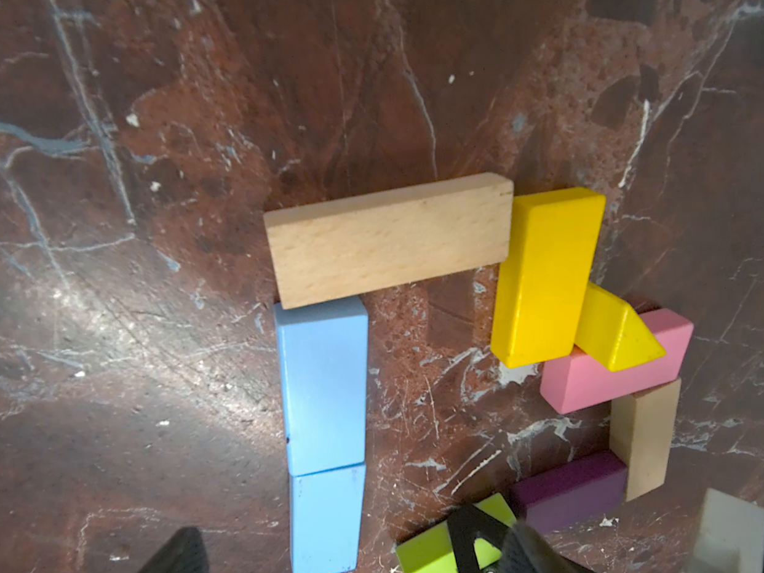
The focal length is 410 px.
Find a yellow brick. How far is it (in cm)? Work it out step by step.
Location: (556, 218)
Endpoints: (526, 365), (561, 190)
Apparent size = √((561 - 526)² + (365 - 190)²) = 178 px
True size ≈ 6.1 cm
Depth = focal length · true size / apparent size = 410 · 6.1 / 178 = 14.1 cm
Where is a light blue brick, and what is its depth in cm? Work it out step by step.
Location: (326, 493)
Endpoints: (291, 523), (360, 522)
Apparent size = √((360 - 291)² + (523 - 522)²) = 69 px
True size ≈ 2.9 cm
Depth = focal length · true size / apparent size = 410 · 2.9 / 69 = 17.2 cm
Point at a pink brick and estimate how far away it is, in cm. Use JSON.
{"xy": [580, 385], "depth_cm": 17.5}
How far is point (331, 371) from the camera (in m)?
0.138
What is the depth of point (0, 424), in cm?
13.1
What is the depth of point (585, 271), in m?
0.149
